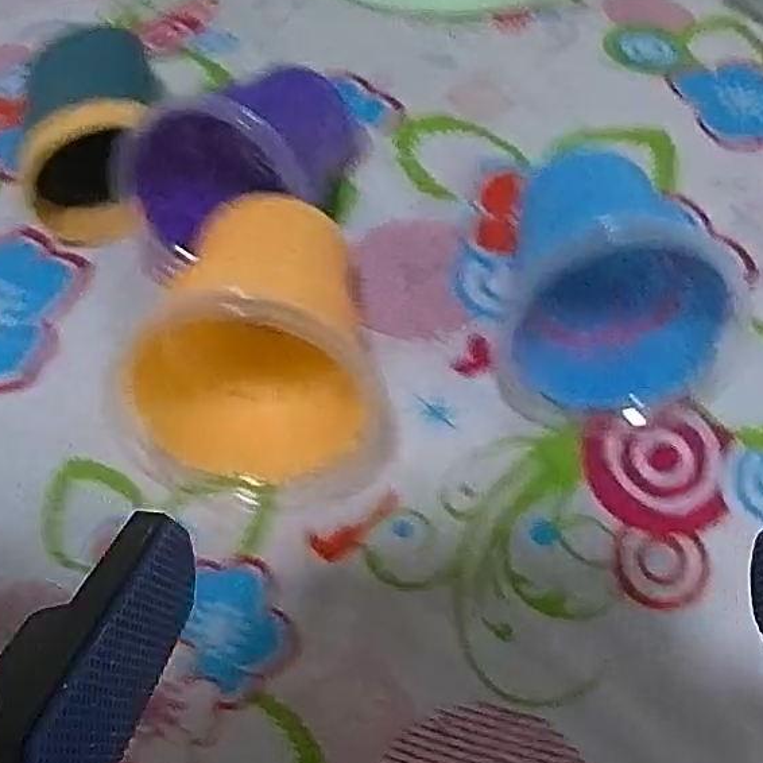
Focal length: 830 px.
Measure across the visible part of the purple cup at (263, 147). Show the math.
Real span ≈ 9.1 cm
Edge pixels: (135, 199), (347, 113)
Span in the image = sqrt((347 - 135)^2 + (199 - 113)^2) = 229 px
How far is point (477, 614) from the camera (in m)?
0.22
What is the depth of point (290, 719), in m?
0.20
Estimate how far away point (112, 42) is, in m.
0.34
